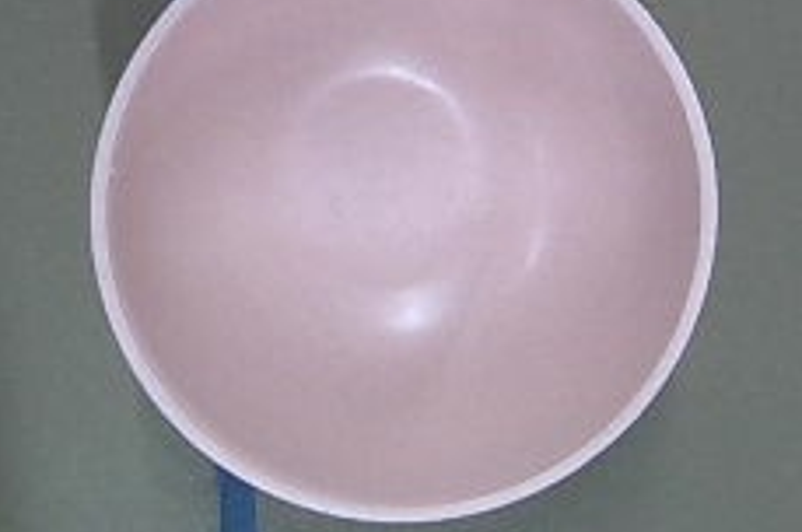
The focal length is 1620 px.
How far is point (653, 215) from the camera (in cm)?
33.3
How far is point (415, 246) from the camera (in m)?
0.365
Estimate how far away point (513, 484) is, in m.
0.327
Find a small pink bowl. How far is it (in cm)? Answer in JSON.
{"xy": [408, 208], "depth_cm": 36.5}
